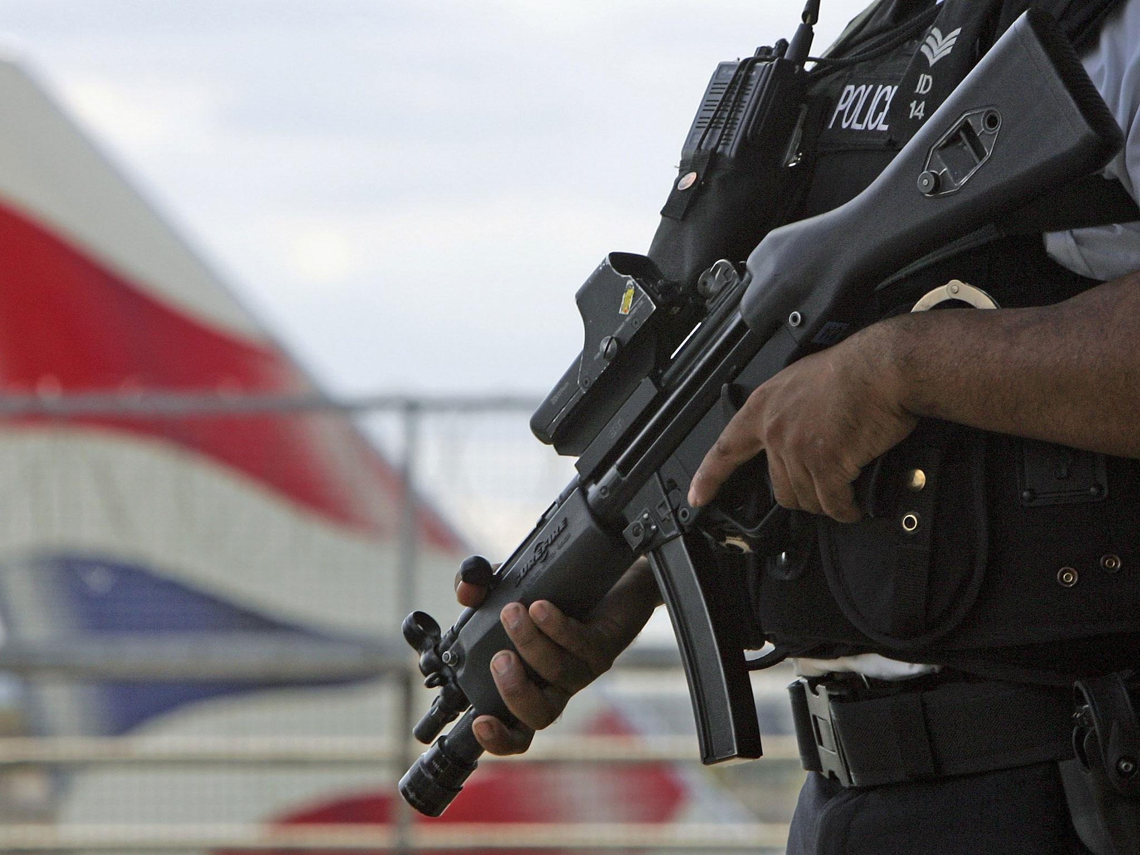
**Depth reading at the belt buckle in m?**
1.42

**Depth reading at the submachine gun in m?**
1.45

**Depth reading at the black belt at pixel (927,727) in m?**
1.34

**Depth reading at the vest pouch at pixel (914,540) in m?**
1.33

**How wide do my fingers need to spread to hold the vest pouch at pixel (914,540) in m?**
0.11

**How much is the width of the black belt at pixel (927,727) in m?**
0.06

**What is the maximum extent of the belt buckle in m?**
0.08

